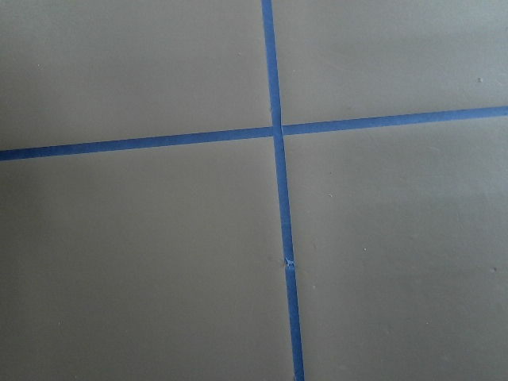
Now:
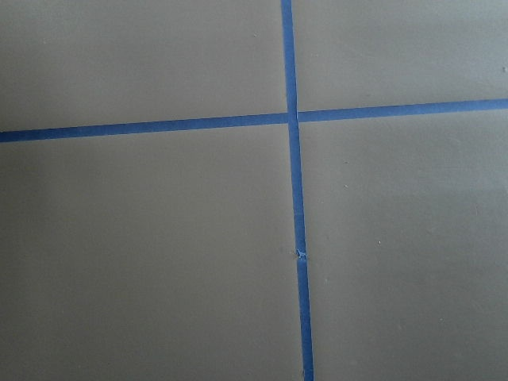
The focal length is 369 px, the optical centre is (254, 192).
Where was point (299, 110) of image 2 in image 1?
[283, 124]
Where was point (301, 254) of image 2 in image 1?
[289, 262]
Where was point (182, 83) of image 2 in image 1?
[171, 101]
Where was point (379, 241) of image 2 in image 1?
[364, 248]
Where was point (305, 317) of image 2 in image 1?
[294, 324]
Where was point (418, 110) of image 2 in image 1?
[398, 121]
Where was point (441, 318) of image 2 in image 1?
[427, 322]
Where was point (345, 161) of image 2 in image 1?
[329, 171]
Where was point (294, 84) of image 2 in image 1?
[278, 99]
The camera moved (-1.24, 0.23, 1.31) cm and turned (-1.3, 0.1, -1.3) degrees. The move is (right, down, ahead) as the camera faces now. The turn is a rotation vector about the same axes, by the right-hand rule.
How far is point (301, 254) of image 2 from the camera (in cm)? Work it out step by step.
Same point in image 1: (289, 262)
Lens distortion: small
With the camera's turn undone = (289, 262) rotated by (1.3, -0.1, 1.3) degrees = (287, 254)
Disparity in x = 287 - 301 = -14 px
Pixels from centre = 287 - 254 = 33 px
Depth = (focal length × move right - pixels from centre × move ahead) / disparity = (369 × (-1.24) - 33 × 1.31) / (-14) = (-457.56 - 43.23) / (-14) = -500.79 / (-14) = 35.8 cm
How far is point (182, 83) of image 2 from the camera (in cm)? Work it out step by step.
Same point in image 1: (171, 101)
Lens distortion: small
With the camera's turn undone = (171, 101) rotated by (1.3, -0.1, 1.3) degrees = (172, 90)
Disparity in x = 172 - 182 = -10 px
Pixels from centre = 172 - 254 = -82 px
Depth = (focal length × move right - pixels from centre × move ahead) / disparity = (369 × (-1.24) - (-82) × 1.31) / (-10) = (-457.56 - (-107.42)) / (-10) = -350.14 / (-10) = 35.0 cm
